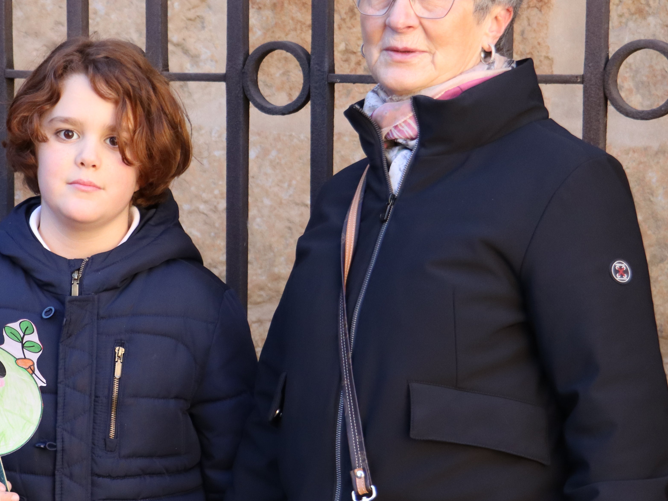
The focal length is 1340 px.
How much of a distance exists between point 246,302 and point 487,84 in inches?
27.1

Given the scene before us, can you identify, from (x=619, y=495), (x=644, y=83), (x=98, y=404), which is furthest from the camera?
(x=644, y=83)

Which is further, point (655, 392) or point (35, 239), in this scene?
point (35, 239)

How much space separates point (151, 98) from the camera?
2049 mm

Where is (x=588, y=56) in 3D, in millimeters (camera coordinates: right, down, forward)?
(387, -296, 2105)

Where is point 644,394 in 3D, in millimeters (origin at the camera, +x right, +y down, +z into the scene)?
(374, 175, 1653)

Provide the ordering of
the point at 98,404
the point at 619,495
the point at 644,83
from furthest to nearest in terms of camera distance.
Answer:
1. the point at 644,83
2. the point at 98,404
3. the point at 619,495

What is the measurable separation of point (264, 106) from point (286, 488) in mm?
678

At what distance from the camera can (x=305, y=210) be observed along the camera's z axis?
271 centimetres

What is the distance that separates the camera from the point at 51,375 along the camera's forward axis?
1.96 m

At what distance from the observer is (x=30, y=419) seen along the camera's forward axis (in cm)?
181

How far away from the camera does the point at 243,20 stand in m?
2.22

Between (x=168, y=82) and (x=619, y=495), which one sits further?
(x=168, y=82)

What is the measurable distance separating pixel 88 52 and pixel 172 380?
52cm

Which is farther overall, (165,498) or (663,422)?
(165,498)

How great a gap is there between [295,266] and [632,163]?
2.97 ft

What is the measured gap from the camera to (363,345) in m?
1.73

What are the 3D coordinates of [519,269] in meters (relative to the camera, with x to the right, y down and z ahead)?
(0.23, 0.02, 1.68)

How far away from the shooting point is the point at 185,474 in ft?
6.63

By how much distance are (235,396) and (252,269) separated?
2.46 feet

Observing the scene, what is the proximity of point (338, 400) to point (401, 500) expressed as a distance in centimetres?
15

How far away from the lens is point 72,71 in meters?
2.04

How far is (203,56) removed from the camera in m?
2.78
